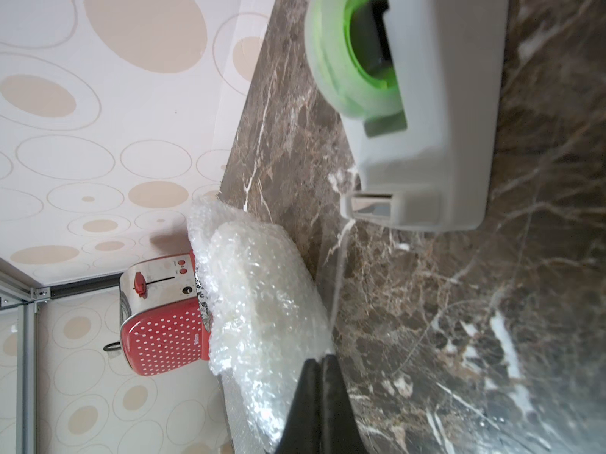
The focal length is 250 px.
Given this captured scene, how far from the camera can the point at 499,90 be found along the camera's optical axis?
0.302ft

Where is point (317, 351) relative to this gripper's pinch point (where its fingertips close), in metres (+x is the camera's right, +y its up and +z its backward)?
(0.004, -0.036, -0.093)

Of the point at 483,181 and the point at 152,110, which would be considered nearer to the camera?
the point at 483,181

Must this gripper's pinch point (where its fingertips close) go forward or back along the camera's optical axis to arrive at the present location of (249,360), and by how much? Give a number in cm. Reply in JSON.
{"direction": "forward", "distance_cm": 7.3}

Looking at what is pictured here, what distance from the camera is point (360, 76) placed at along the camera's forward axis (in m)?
0.090

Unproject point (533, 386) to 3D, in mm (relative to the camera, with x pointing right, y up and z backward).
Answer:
(91, -59, -94)

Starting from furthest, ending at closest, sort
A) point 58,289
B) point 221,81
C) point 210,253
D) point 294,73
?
point 58,289, point 221,81, point 294,73, point 210,253

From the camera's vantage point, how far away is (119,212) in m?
0.559

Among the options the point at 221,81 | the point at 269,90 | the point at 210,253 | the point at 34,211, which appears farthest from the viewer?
the point at 34,211

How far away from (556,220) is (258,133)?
28.1 cm

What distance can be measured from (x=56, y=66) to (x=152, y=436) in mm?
858

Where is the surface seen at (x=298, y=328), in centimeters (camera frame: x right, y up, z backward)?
(-0.2, -6.7, -18.0)

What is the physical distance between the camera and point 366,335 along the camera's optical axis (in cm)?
17.9

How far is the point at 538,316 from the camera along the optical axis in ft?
0.299

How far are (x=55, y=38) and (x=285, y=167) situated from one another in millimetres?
252

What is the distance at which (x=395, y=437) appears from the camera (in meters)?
0.166

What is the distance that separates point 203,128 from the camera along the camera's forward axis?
41.6 centimetres

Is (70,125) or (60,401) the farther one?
(60,401)

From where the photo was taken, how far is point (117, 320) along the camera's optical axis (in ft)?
2.674

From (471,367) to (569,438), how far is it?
35mm

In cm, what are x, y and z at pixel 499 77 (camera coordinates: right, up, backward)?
(7.5, 5.3, -9.1)

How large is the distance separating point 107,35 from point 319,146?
0.257 meters

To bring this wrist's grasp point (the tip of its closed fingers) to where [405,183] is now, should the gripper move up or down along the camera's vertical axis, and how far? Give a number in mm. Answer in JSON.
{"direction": "up", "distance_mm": 67}

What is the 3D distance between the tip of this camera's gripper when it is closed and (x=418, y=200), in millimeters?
69

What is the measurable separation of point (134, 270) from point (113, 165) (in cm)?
26.8

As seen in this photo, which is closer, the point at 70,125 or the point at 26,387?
the point at 70,125

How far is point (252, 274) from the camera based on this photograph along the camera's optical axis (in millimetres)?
173
